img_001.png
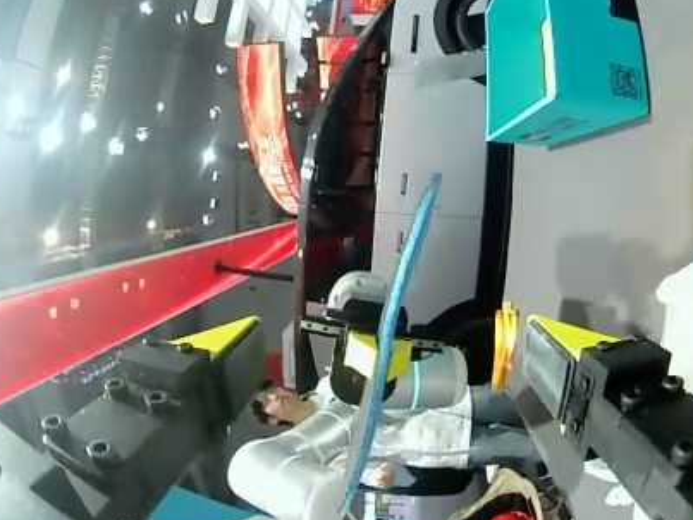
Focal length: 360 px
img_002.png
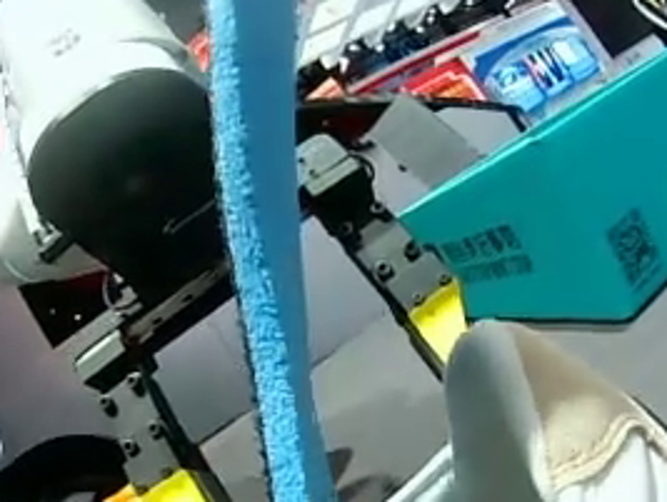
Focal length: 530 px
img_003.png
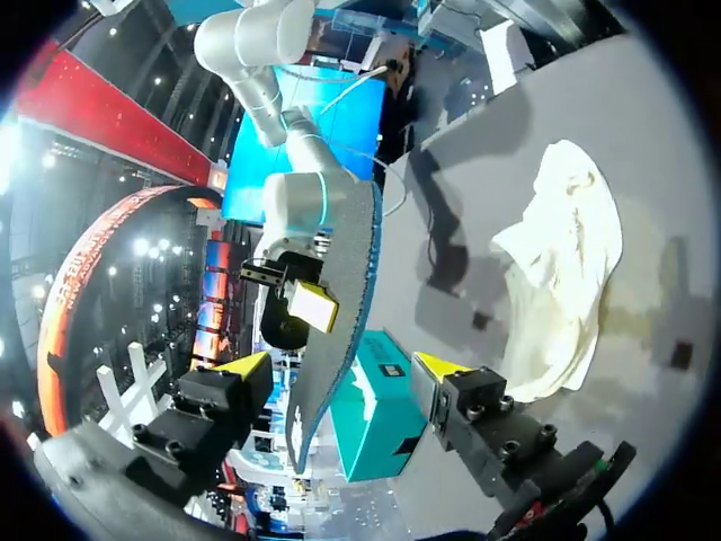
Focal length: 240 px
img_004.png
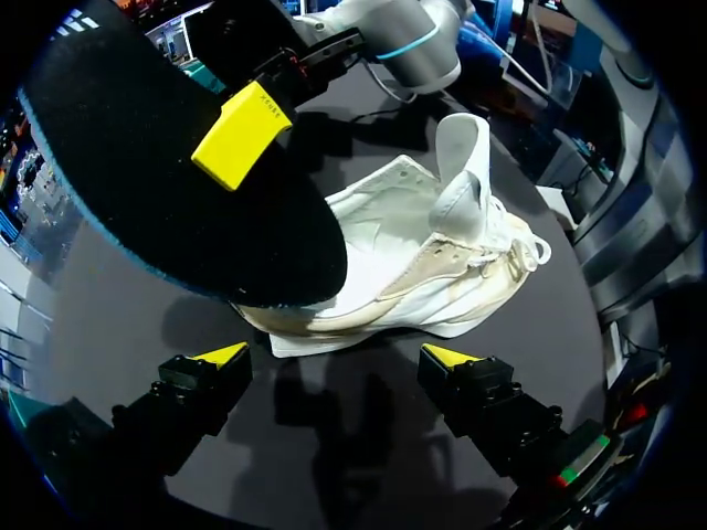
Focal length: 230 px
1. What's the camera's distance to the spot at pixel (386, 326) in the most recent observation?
14 cm
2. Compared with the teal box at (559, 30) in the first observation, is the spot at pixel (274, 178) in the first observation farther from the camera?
yes
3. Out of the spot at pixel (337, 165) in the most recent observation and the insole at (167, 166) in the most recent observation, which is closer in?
the insole at (167, 166) in the most recent observation
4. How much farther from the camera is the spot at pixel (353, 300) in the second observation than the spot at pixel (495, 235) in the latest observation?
252 cm
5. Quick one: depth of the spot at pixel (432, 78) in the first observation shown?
83 cm
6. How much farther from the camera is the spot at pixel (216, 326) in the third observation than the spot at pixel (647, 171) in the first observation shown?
615 cm
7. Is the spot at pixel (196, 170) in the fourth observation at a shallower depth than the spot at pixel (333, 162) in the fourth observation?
yes
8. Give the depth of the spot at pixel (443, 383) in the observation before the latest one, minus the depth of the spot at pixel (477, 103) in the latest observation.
-225 cm
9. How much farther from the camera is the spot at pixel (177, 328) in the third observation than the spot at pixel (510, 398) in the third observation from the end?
563 cm
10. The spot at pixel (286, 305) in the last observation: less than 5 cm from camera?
no
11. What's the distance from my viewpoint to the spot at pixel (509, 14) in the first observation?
58 cm
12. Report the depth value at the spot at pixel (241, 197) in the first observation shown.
753 cm
